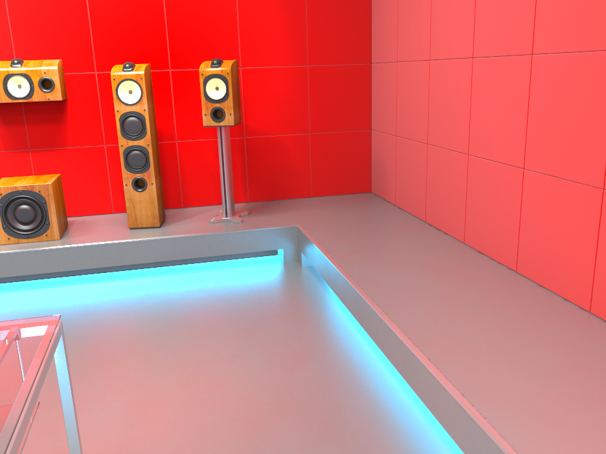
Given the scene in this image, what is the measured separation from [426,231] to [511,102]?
41.1 inches

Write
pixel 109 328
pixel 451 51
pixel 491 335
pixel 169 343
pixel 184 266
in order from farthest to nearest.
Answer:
pixel 184 266
pixel 451 51
pixel 109 328
pixel 169 343
pixel 491 335

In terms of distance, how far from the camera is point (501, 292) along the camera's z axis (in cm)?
252

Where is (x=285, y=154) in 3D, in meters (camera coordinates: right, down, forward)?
(-0.14, -0.55, 4.39)

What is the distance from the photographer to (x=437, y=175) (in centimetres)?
348

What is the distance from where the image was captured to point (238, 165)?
14.2ft

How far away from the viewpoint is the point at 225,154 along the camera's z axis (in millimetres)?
3776

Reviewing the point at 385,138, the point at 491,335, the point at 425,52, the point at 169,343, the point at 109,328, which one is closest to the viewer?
the point at 491,335

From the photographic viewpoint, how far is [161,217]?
383 cm

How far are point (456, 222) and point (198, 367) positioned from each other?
1689mm

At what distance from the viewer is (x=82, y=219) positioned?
4.06 metres

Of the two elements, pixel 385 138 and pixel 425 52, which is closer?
pixel 425 52

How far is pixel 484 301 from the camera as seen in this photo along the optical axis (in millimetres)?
2432

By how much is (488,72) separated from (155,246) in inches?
84.3

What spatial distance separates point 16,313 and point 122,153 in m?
1.15

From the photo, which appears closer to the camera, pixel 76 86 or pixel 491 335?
pixel 491 335

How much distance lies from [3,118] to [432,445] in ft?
11.4

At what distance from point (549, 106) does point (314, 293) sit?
1550 mm

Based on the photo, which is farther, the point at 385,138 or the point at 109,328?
the point at 385,138

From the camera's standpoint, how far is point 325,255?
122 inches

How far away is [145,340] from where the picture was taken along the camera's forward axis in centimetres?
273

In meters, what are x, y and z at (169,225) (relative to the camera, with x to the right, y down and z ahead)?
(-0.89, -0.01, 3.83)

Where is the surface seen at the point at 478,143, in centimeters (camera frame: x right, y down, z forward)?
(91, -43, 299)
